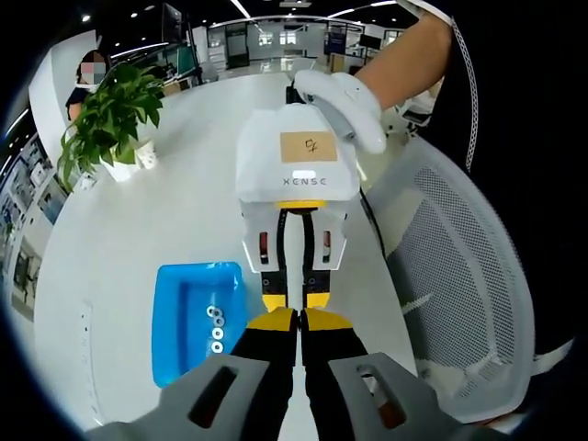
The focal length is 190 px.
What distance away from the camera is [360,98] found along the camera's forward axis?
0.254 ft

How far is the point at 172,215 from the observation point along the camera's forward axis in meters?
0.329

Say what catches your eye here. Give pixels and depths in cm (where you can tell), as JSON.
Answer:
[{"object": "mesh chair", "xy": [459, 277]}, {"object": "blue container", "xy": [170, 322], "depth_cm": 19.5}]

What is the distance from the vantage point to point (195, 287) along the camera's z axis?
0.245m

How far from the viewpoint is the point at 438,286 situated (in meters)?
0.216

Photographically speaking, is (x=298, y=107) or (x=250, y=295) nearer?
(x=298, y=107)

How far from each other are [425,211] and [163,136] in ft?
2.721

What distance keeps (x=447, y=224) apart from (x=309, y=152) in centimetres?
25.4

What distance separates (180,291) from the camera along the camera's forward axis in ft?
0.776

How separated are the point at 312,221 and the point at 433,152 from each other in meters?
0.227

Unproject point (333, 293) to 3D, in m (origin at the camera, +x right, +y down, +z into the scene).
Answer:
(0.048, 0.098, 0.250)

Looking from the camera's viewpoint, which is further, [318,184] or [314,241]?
[314,241]

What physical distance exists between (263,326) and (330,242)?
0.092 m

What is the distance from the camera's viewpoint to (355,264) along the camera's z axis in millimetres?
277

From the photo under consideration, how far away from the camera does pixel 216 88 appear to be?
960mm

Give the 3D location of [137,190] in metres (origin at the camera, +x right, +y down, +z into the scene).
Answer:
(-0.423, -0.082, 0.378)

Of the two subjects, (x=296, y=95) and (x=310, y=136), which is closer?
(x=310, y=136)

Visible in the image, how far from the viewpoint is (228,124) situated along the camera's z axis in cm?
56.1
